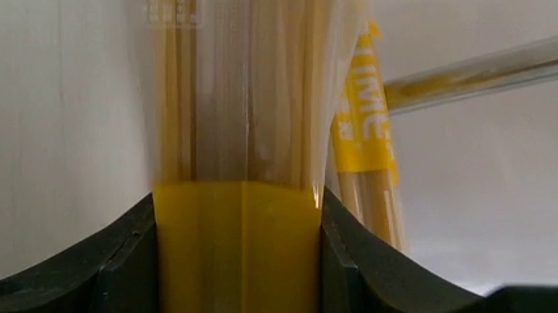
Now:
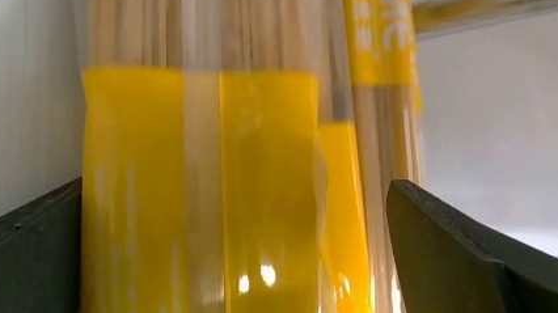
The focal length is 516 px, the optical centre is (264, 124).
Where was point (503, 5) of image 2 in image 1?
[464, 85]
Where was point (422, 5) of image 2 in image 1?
[392, 85]
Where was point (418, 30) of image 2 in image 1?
[391, 107]
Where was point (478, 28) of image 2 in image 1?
[444, 103]
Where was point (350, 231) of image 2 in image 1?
hidden
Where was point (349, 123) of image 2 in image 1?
hidden
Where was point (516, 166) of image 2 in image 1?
[489, 224]
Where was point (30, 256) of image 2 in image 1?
on the gripper
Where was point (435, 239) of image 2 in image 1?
on the gripper
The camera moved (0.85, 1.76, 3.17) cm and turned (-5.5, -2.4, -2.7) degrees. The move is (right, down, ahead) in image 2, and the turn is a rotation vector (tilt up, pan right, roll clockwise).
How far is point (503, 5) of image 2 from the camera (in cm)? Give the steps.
Match in image 1: (464, 85)
Lens distortion: small
Without the rotation = (464, 85) rotated by (5.5, 2.4, 2.7) degrees = (495, 44)
Disparity in y = 44 − 5 = 39 px
Pixels from centre = 44 − 124 = -80 px
Depth = (focal length × move down − pixels from centre × move ahead) ÷ disparity = (516 × 1.76 − (-80) × 3.17) ÷ 39 = (908.16 − (-253.6)) ÷ 39 = 1161.76 ÷ 39 = 29.8 cm
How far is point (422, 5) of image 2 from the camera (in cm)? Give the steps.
Match in image 1: (392, 85)
Lens distortion: small
Without the rotation = (392, 85) rotated by (5.5, 2.4, 2.7) degrees = (420, 41)
Disparity in y = 41 − 5 = 36 px
Pixels from centre = 41 − 124 = -83 px
Depth = (focal length × move down − pixels from centre × move ahead) ÷ disparity = (516 × 1.76 − (-83) × 3.17) ÷ 36 = (908.16 − (-263.11)) ÷ 36 = 1171.27 ÷ 36 = 32.5 cm
